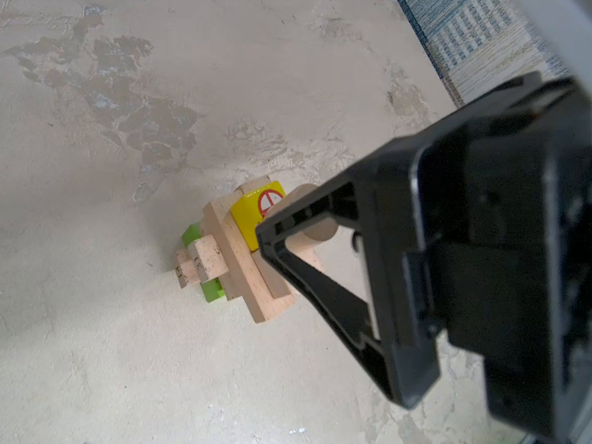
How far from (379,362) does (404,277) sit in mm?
36

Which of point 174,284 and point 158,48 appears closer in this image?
point 174,284

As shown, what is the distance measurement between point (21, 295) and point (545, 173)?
0.921ft

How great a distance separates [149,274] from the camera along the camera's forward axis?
0.27 metres

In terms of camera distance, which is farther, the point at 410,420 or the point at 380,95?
the point at 380,95

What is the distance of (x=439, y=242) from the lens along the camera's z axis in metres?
0.10

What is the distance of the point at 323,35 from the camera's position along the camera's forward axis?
509 millimetres

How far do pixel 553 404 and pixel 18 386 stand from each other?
0.27 metres

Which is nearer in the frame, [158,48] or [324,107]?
[158,48]

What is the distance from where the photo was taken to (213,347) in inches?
11.00

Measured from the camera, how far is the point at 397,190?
86mm

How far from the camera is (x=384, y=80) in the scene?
54.9 cm

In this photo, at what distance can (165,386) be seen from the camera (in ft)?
0.81

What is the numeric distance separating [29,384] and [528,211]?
0.27 meters

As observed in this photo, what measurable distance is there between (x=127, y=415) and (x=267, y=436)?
0.12m

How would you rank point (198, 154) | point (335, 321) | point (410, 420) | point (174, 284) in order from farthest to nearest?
point (410, 420) → point (198, 154) → point (174, 284) → point (335, 321)

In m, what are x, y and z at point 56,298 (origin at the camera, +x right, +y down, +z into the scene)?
(-0.176, 0.053, 0.224)

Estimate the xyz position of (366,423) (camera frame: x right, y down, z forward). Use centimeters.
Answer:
(6.2, 17.6, 33.9)

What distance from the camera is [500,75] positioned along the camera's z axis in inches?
24.89

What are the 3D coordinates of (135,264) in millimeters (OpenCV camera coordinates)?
(-132, 33, 265)

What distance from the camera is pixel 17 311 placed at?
208 mm

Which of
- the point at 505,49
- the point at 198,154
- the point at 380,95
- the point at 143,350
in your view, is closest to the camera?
the point at 143,350

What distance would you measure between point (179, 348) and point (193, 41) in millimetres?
305
